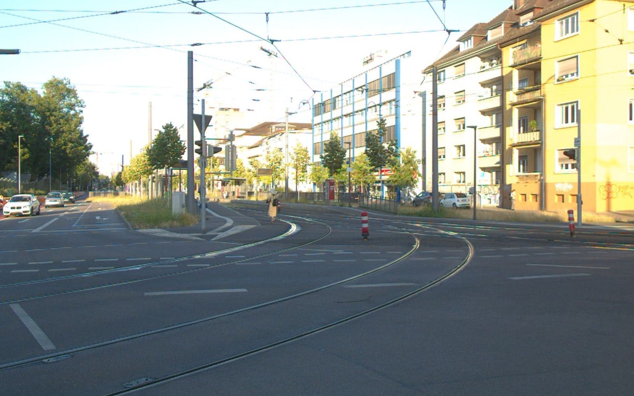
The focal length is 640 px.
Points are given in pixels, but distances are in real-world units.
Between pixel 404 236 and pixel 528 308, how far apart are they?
1199 cm

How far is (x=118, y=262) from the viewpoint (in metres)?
13.7

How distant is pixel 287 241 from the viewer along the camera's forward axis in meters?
18.8

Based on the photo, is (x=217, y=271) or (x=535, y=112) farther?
(x=535, y=112)

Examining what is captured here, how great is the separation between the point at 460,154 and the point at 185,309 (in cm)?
6352

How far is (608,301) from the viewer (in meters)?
8.48

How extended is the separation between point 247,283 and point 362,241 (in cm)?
819

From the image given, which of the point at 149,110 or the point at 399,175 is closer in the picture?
the point at 149,110

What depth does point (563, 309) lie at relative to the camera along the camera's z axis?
8083 millimetres

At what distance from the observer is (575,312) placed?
26.0 feet

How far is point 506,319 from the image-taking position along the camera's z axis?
7.50 m

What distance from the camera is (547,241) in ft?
59.4

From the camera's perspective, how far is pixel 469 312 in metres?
8.02

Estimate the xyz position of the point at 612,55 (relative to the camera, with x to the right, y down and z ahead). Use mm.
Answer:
(21496, -9893, 46714)

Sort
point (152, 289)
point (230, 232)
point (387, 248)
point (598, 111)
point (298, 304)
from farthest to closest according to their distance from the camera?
point (598, 111)
point (230, 232)
point (387, 248)
point (152, 289)
point (298, 304)

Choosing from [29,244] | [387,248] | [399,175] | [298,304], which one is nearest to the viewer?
[298,304]

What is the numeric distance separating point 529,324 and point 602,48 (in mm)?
44779

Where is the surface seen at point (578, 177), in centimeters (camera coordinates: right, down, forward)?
(1955, -146, 4819)

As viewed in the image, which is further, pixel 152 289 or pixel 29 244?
pixel 29 244

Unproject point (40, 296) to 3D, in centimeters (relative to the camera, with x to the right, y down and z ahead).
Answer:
(-407, 139, 937)

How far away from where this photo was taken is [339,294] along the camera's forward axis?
31.0 feet

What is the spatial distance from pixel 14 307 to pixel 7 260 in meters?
7.11

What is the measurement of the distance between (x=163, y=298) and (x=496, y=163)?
188ft
